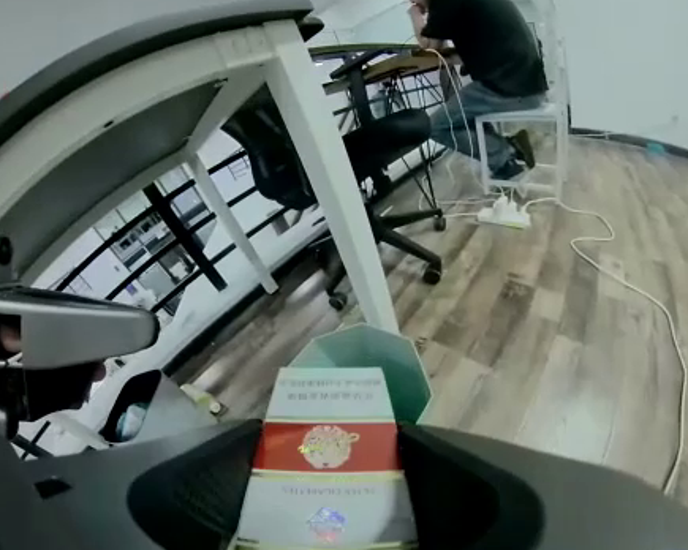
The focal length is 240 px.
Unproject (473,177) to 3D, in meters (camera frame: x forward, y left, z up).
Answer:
(1.373, -0.807, 0.621)

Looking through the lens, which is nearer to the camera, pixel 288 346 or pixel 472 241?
pixel 288 346

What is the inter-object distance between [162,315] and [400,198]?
1.443 metres

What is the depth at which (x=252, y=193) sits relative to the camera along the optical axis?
109.4 cm

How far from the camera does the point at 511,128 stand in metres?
0.970

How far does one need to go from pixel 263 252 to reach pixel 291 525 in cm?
130.1

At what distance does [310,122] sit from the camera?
294 millimetres

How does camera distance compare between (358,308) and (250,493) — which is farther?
(358,308)

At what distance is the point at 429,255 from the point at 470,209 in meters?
0.533

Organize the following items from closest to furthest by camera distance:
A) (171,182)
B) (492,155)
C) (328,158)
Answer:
(328,158), (171,182), (492,155)

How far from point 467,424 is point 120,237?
1.273 m

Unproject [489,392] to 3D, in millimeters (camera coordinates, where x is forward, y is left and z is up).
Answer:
(451, -331, -256)

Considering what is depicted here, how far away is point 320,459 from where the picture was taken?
0.069 meters

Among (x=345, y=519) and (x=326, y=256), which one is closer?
(x=345, y=519)

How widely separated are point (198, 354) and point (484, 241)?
1.286m

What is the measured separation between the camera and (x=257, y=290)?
1.068m

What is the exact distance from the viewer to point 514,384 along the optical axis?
44.0 cm

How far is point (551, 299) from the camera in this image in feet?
1.867

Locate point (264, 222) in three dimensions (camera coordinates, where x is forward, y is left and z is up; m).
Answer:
(1.163, 0.394, 0.271)

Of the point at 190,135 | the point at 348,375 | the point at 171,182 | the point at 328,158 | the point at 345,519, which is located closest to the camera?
the point at 345,519

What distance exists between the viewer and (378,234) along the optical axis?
914 mm

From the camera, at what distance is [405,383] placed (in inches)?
14.77

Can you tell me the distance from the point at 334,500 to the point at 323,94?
40.4 centimetres
